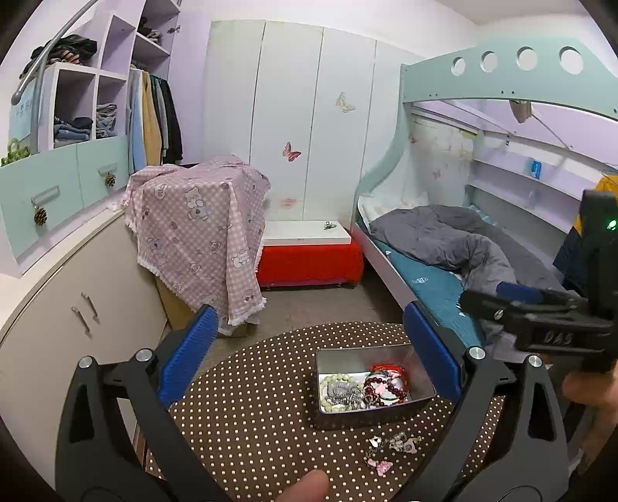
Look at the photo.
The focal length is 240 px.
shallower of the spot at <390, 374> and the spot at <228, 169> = The spot at <390, 374>.
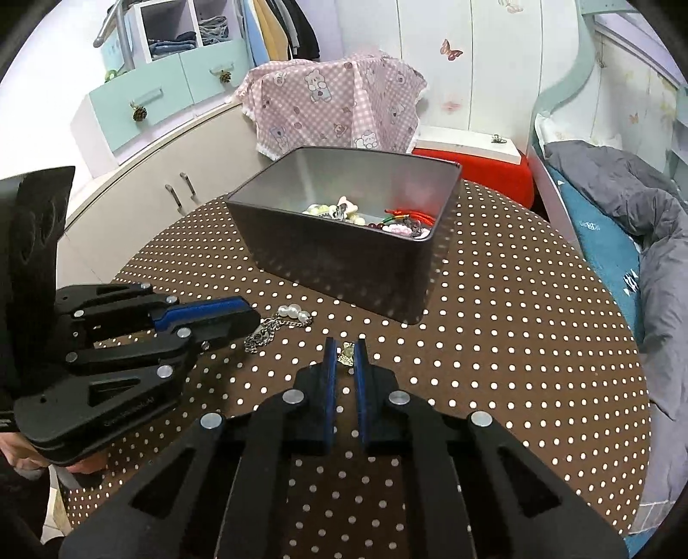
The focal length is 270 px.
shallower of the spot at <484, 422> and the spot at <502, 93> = The spot at <484, 422>.
